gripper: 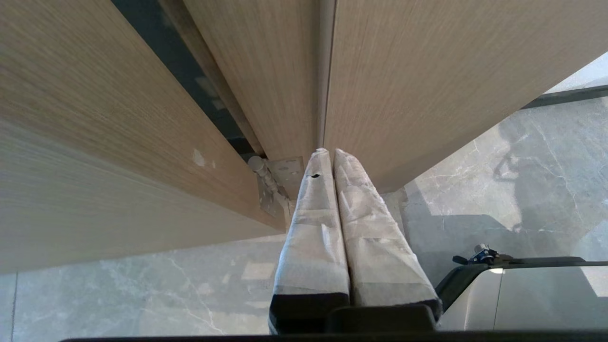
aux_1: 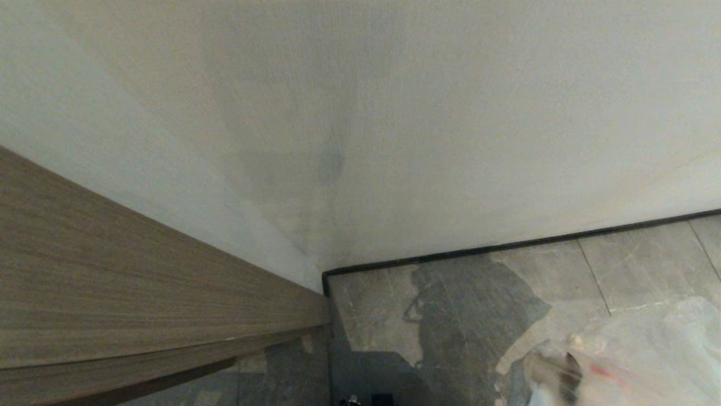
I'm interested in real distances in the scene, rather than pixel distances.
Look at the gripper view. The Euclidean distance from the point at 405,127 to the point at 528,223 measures 23.4 inches.
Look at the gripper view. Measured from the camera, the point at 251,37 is 5.8 inches away.
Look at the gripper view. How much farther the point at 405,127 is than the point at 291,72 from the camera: 3.4 inches.
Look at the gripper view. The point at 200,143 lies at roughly 6.9 inches from the camera.
